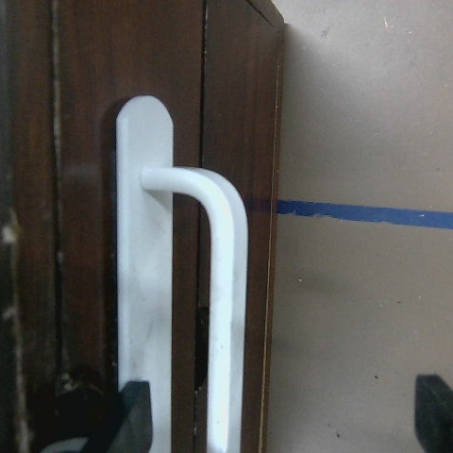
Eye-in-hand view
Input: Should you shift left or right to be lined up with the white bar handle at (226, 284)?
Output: left
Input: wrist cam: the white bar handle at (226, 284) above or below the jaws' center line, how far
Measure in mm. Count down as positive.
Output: -44
